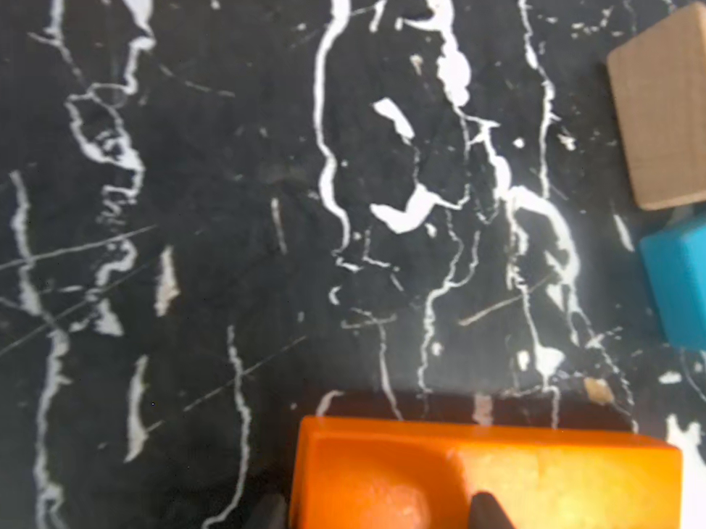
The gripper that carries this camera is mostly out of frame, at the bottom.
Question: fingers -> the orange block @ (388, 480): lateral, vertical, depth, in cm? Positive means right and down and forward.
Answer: (0.1, -1.1, -0.1)

